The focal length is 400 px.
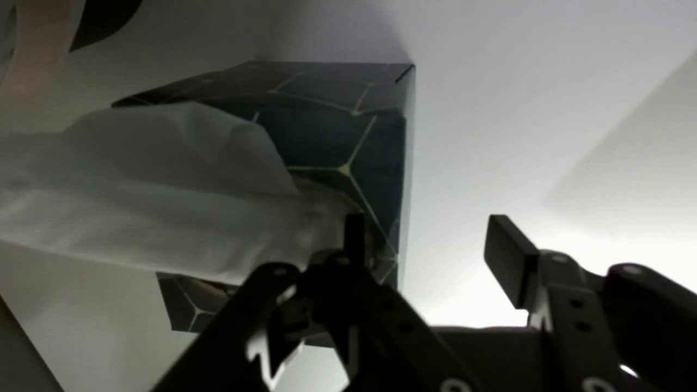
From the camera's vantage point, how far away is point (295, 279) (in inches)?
4.49

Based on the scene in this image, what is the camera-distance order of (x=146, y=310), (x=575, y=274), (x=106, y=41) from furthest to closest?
(x=146, y=310)
(x=106, y=41)
(x=575, y=274)

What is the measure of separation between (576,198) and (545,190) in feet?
0.069

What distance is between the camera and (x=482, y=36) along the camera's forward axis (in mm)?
240

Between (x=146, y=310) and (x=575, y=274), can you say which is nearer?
(x=575, y=274)

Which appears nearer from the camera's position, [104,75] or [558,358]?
[558,358]

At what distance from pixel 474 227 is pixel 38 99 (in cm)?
35.4

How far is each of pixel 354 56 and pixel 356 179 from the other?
0.137 meters

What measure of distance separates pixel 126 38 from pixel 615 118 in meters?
0.329

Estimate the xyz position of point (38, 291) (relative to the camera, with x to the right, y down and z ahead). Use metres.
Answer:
(-0.320, 0.096, 0.410)

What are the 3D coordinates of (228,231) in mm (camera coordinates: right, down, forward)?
(-39, 11, 127)

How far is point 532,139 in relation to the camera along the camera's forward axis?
0.261m

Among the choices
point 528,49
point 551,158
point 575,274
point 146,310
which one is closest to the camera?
point 575,274

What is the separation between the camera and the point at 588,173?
0.264 m

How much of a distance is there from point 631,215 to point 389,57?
0.639ft

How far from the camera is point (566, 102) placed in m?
0.247

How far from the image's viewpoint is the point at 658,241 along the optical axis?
275mm

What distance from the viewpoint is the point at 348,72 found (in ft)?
0.732

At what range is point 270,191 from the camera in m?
0.145

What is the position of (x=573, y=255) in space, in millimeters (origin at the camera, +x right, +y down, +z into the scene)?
(162, 42, 291)

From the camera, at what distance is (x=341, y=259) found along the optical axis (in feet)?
0.409

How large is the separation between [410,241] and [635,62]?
7.16 inches

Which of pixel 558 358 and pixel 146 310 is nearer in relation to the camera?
pixel 558 358
